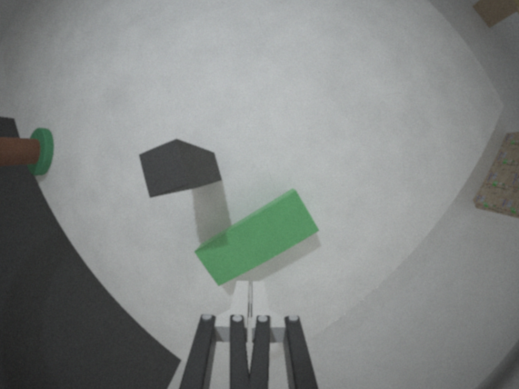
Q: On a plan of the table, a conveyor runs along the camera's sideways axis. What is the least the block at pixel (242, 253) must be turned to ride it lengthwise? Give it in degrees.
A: 32 degrees
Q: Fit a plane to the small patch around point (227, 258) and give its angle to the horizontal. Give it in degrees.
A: 0 degrees
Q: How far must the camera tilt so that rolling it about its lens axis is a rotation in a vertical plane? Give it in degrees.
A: 84 degrees
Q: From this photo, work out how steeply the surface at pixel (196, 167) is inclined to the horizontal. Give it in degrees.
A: 90 degrees
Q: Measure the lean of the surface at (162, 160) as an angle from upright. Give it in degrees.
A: 90 degrees
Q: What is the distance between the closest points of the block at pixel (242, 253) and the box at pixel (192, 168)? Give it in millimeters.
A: 50 mm
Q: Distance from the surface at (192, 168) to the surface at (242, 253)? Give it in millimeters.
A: 107 mm
